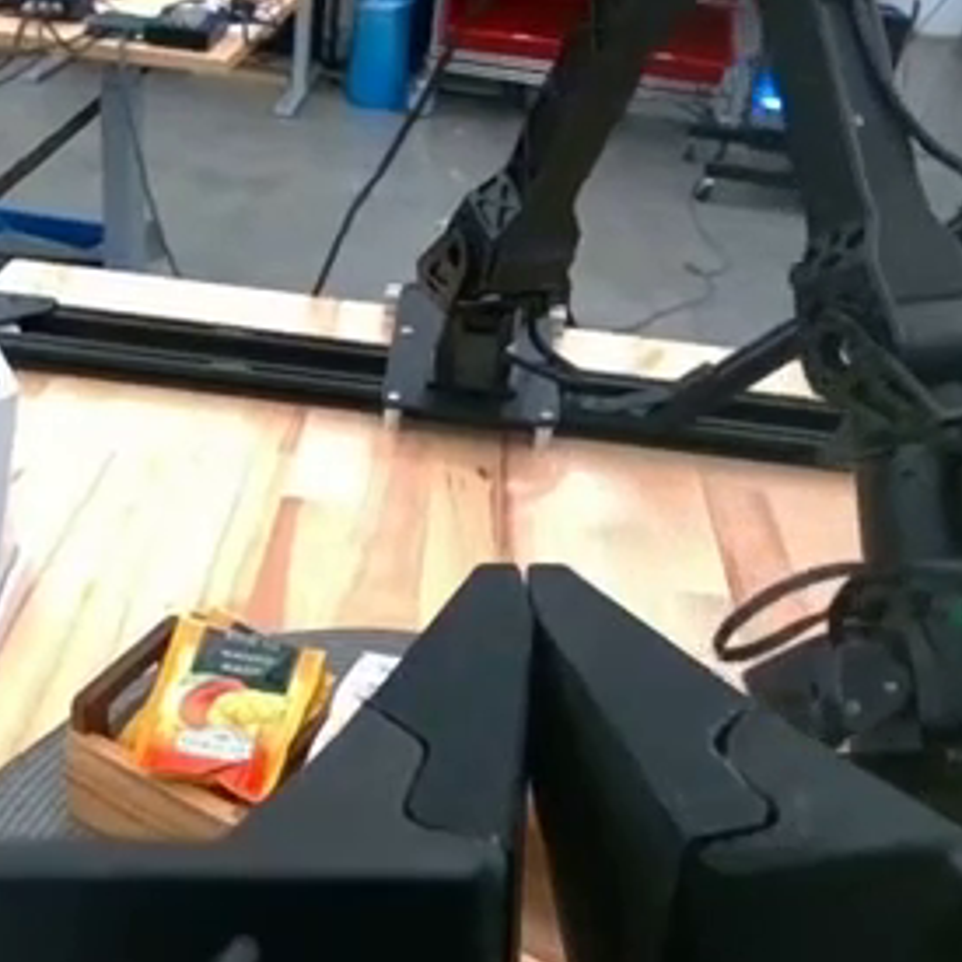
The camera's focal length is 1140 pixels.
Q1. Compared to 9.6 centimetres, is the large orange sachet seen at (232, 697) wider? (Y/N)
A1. N.

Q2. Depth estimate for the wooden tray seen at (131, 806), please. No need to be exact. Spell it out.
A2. Forty-six centimetres.

